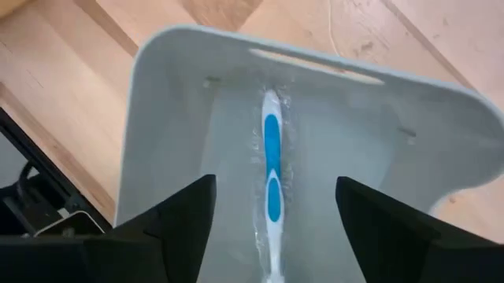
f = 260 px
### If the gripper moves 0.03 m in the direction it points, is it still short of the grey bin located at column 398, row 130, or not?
yes

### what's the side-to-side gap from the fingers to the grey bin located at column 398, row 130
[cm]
7.9 to the right

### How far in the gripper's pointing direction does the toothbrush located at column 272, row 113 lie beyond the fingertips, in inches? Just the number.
2.7

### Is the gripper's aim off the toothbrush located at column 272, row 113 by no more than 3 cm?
yes

